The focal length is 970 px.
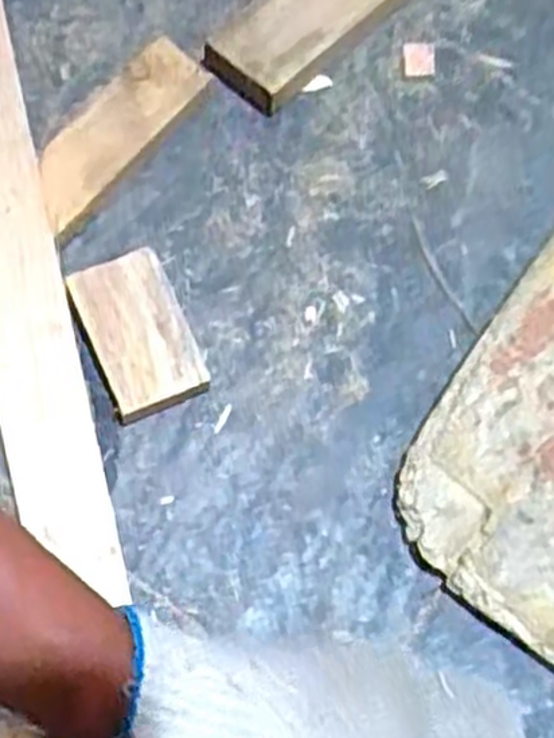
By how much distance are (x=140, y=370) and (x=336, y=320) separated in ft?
0.32

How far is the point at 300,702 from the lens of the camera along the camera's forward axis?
10.99 inches

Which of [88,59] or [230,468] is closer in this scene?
[230,468]

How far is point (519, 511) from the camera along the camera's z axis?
16.51 inches

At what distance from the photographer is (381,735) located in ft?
0.90

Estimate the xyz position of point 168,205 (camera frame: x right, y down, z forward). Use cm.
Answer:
(-5.2, -7.7, 46.2)

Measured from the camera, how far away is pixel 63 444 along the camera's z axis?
1.292 ft

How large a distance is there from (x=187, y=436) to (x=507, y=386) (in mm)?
141

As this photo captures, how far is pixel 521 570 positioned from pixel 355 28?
0.26 m

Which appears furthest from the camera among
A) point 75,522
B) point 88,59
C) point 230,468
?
point 88,59

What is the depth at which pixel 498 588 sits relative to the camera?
0.41 m

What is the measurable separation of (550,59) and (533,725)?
12.49 inches

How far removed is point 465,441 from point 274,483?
3.30 inches

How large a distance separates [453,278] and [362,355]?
0.06 meters

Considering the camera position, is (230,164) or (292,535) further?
(230,164)

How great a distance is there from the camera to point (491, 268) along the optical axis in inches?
18.62

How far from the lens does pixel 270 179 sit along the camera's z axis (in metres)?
0.47

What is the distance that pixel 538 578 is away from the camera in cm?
41.2

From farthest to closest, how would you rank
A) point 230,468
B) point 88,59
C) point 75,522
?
point 88,59 → point 230,468 → point 75,522

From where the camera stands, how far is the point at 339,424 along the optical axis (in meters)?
0.44

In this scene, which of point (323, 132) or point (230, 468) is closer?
point (230, 468)

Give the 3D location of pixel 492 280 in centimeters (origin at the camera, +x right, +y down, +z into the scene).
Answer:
(10.0, -4.0, 47.2)

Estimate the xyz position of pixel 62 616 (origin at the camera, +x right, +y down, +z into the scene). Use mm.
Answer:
(-61, 71, 268)
